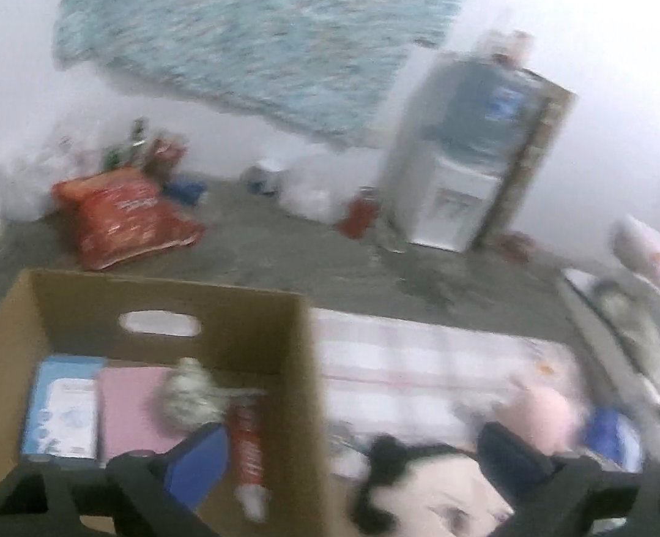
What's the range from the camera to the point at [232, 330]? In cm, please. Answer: roughly 43.4 centimetres
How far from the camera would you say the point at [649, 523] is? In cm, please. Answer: roughly 5.3 centimetres
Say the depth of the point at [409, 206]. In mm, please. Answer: roughly 1756 millimetres
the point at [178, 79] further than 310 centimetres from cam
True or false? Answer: false
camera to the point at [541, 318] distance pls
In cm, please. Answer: roughly 157.2 centimetres
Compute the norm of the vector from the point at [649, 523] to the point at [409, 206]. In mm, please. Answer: roughly 1745 millimetres
